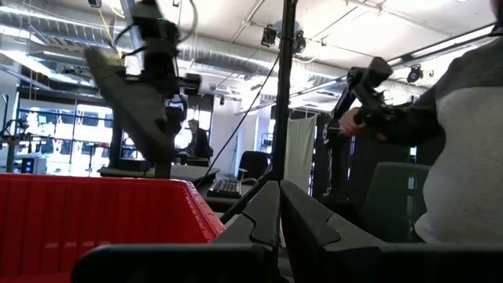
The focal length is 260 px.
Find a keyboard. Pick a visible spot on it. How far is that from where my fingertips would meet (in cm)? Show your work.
Where the fingertips would meet: at (277, 188), depth: about 11.0 cm
Keyboard: at (225, 188), depth: about 125.4 cm
Forward = object depth - fingertip depth = 125.4 - 11.0 = 114.4 cm
Right of the fingertips: about -14.6 cm
Down from the fingertips: about 19.9 cm
Straight-line distance = sqrt(forward^2 + right^2 + down^2) = sqrt(114.4^2 + (-14.6)^2 + 19.9^2) = 117.0 cm
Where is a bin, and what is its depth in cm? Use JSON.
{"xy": [68, 215], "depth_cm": 53.4}
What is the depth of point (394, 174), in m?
1.887
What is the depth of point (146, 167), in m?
1.255
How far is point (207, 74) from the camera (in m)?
5.711
